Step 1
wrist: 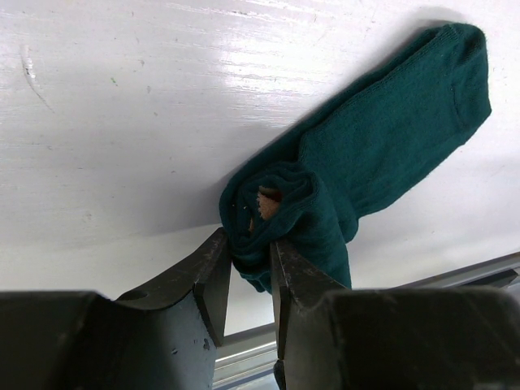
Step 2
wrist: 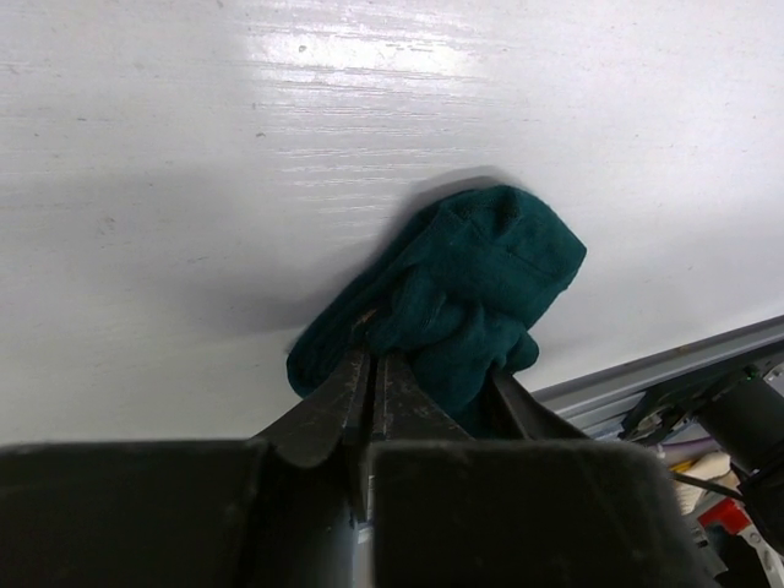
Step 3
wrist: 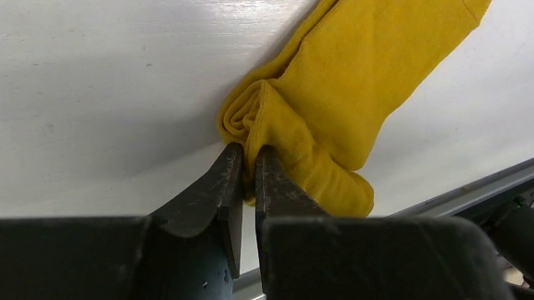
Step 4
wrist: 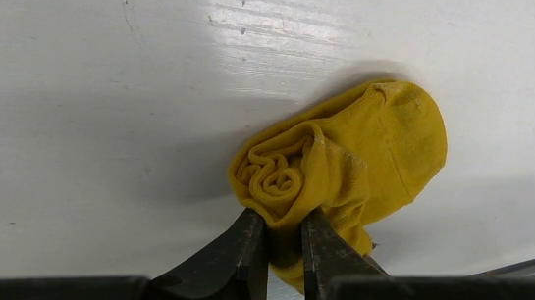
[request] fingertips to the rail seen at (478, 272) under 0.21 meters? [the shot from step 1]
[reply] No.
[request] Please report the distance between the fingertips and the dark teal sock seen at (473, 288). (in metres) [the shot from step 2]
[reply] The separation between the fingertips and the dark teal sock seen at (473, 288) measures 0.037 meters.
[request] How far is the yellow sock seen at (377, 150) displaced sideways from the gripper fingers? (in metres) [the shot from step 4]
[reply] Measured left/right from the fingertips, the yellow sock seen at (377, 150) sits 0.037 meters right.
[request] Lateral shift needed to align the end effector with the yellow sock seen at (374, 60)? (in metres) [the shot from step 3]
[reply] Centering the tool tip on the yellow sock seen at (374, 60) calls for a sideways translation of 0.055 meters right.
